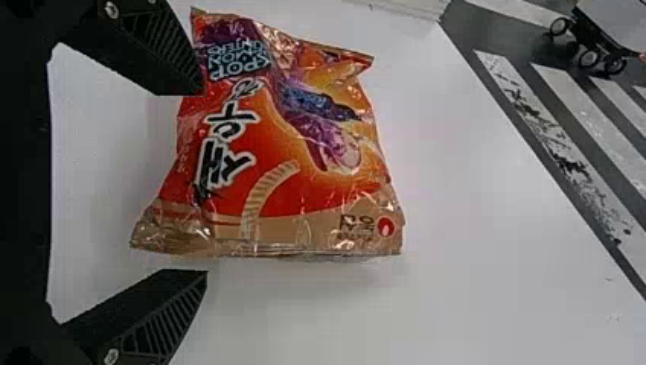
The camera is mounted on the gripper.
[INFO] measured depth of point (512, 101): 231.6 centimeters
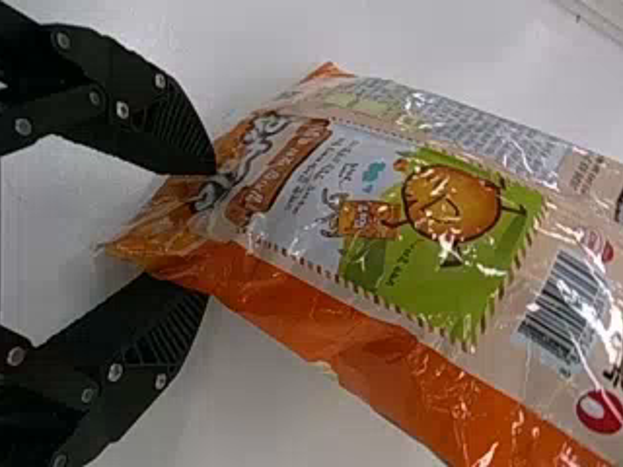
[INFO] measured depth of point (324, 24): 29.0 centimeters
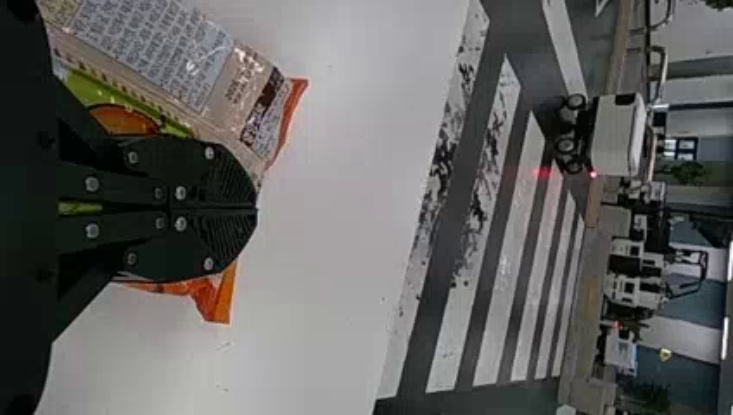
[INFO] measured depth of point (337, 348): 36.9 centimeters
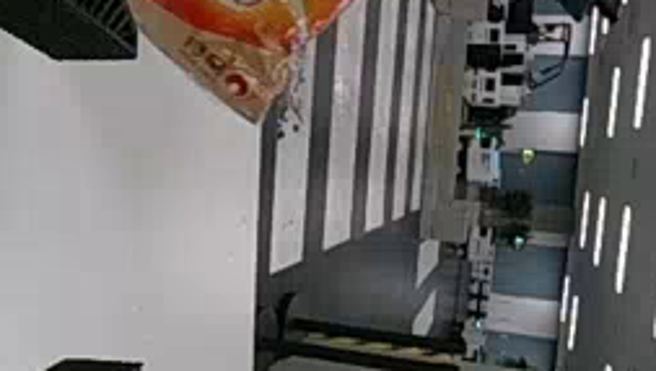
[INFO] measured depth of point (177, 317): 51.6 centimeters
